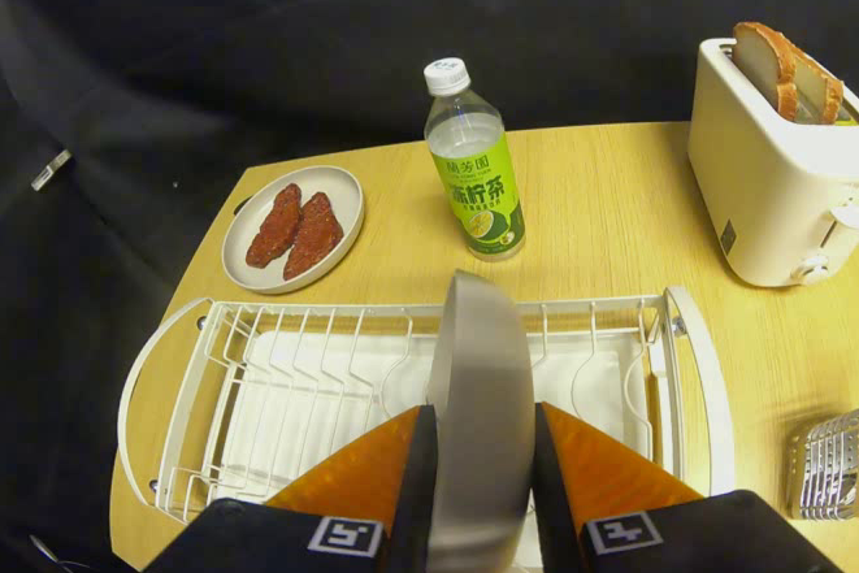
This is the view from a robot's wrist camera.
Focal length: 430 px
Where in the image can you see the cream toaster? Write "not visible" for anything that's not in the picture.
Answer: 786,172
Locate the wooden table with one point. Write "not visible" for anything that's not in the picture.
Answer: 630,199
Before I do anything, I need to know how wide the green-labelled bottle is. In centimetres, please. Write "not visible" for anything that's not in the picture.
Answer: 5.7
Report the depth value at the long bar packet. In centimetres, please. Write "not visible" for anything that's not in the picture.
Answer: not visible
